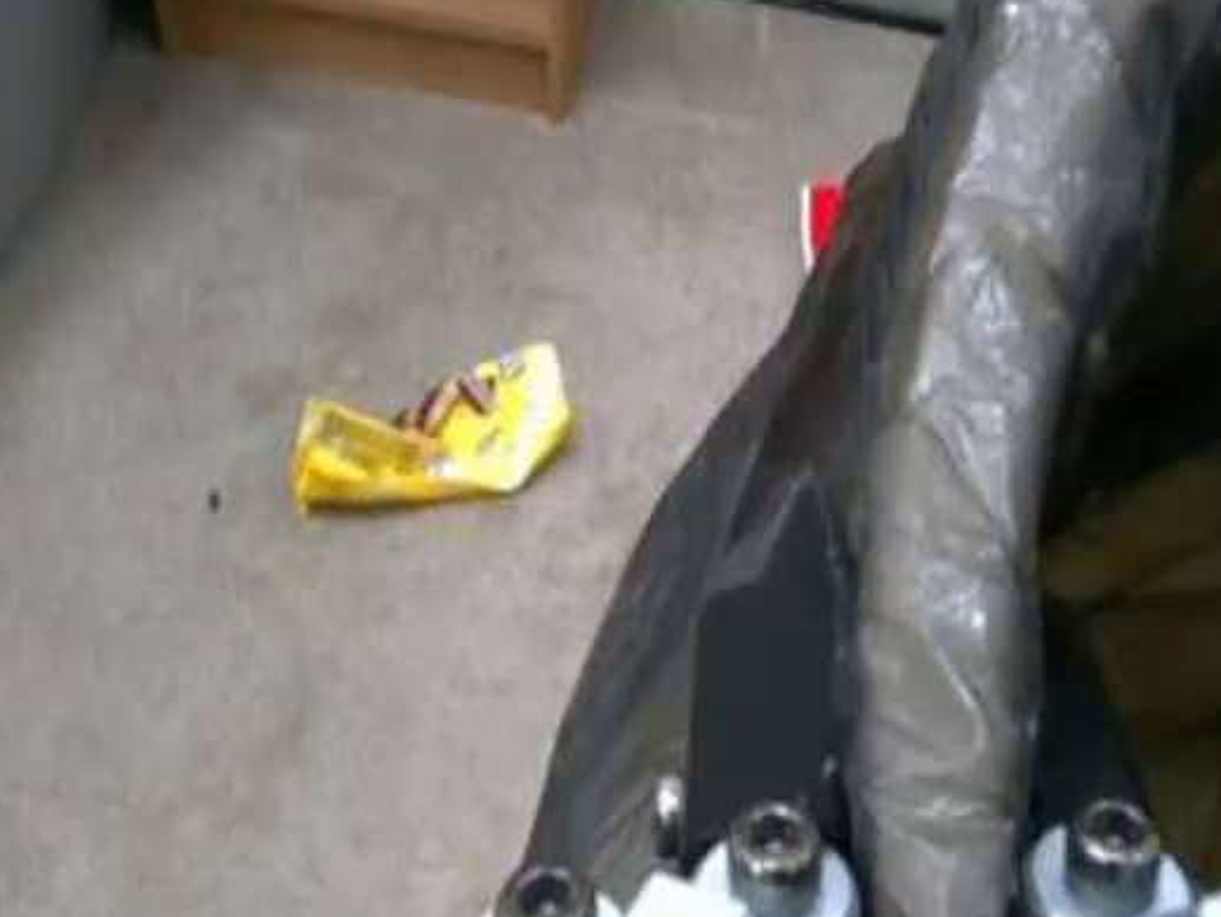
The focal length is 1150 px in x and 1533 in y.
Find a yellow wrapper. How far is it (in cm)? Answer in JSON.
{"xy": [484, 425], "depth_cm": 79.0}
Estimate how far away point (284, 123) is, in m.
1.031
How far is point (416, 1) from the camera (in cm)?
106.8
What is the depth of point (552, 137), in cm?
107.5
